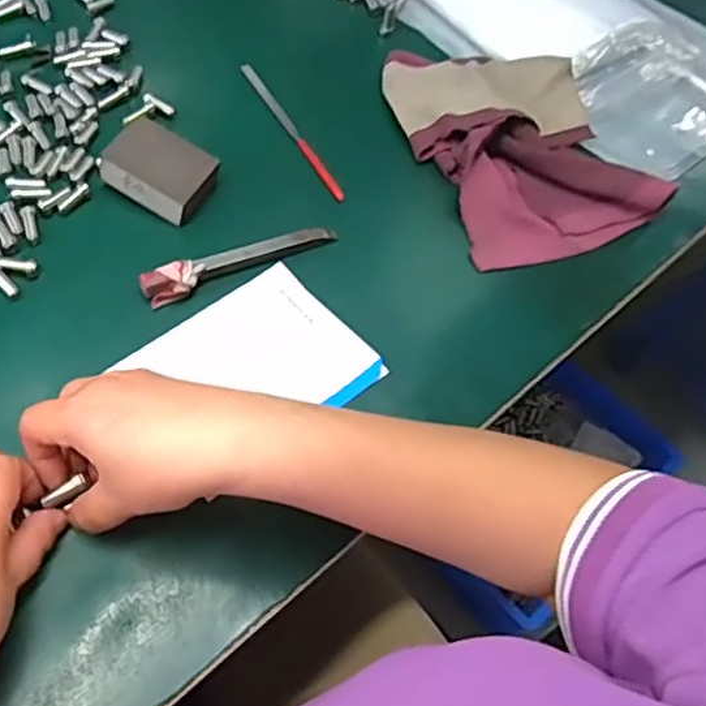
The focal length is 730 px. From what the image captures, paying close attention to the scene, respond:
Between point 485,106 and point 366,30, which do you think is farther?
point 366,30

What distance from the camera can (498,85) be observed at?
2.010 feet

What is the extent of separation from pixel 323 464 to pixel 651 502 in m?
0.145

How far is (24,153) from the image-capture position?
19.86 inches

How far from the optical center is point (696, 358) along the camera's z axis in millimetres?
1327

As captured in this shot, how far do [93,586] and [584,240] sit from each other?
1.295ft

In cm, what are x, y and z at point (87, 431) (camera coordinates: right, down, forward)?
(-12.4, 3.7, 32.4)

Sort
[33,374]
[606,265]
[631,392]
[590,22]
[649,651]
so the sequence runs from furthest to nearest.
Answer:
[631,392]
[590,22]
[606,265]
[33,374]
[649,651]

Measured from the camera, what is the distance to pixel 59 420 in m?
0.335

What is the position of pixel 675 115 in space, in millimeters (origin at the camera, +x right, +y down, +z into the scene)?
(247, -188, 648)

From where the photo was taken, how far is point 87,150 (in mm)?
516

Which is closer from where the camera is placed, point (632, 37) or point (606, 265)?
point (606, 265)

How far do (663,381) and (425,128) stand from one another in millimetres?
940

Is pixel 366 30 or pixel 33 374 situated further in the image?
pixel 366 30

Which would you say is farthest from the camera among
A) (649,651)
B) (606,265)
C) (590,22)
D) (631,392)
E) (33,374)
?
(631,392)

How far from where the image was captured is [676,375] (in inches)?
53.23

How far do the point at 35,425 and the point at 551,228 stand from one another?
0.369m

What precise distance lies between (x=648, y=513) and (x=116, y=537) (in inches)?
10.05

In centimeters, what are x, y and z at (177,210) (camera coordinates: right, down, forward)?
(-12.0, -9.7, 48.6)

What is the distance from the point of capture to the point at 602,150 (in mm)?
603

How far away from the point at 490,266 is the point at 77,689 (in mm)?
366

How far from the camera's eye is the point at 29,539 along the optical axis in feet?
1.125

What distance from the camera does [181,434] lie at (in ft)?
1.034
